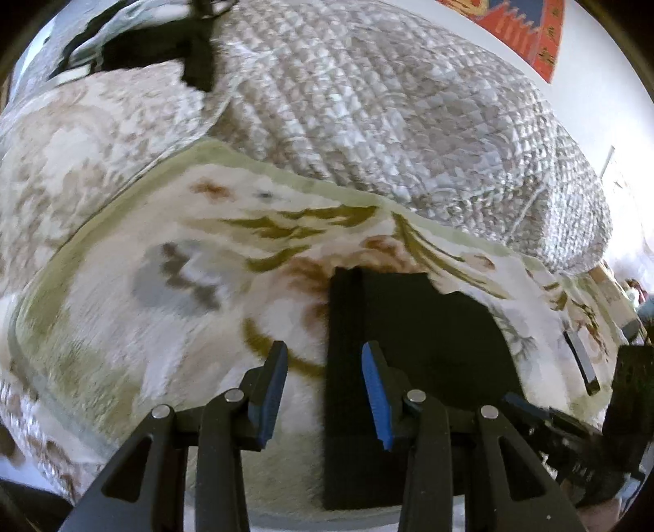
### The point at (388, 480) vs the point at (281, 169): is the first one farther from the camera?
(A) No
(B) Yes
(A) No

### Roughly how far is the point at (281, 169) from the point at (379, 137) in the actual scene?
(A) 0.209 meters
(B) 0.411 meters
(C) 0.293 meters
(A) 0.209 meters

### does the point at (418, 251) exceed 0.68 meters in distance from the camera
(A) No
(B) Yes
(A) No

